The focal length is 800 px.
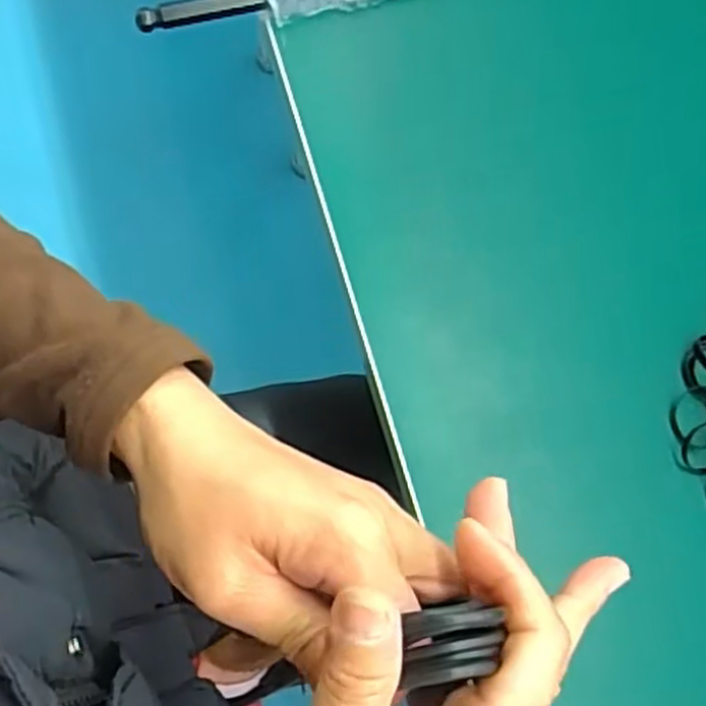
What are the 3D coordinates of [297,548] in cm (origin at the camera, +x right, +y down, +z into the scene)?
(-1.6, 5.8, 22.8)

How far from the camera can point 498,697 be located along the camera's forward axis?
0.212 meters

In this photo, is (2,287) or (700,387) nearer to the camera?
(2,287)

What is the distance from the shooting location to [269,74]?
1.282 m

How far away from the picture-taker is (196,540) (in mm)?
232

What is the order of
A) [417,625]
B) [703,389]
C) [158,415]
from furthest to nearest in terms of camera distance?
[703,389], [158,415], [417,625]

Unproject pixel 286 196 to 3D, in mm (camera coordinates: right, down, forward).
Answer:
(-103, -229, 1252)

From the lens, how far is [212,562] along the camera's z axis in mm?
229

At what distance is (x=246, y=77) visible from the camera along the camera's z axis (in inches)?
50.80

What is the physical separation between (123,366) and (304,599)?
93mm

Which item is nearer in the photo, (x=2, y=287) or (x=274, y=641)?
(x=274, y=641)

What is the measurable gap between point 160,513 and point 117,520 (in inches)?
6.90

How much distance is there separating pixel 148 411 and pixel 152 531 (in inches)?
1.51

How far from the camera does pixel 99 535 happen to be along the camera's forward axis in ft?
1.284

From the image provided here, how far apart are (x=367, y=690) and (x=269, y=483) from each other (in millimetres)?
66

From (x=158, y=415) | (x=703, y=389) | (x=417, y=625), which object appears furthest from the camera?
(x=703, y=389)

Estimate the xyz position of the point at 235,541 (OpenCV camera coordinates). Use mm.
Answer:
(-35, 56, 229)

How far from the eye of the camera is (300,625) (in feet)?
0.764

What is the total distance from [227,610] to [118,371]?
8.3cm

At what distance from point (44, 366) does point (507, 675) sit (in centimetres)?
17.5

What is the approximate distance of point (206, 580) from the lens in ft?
0.752

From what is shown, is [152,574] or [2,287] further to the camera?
[152,574]

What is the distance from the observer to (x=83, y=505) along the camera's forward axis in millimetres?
394
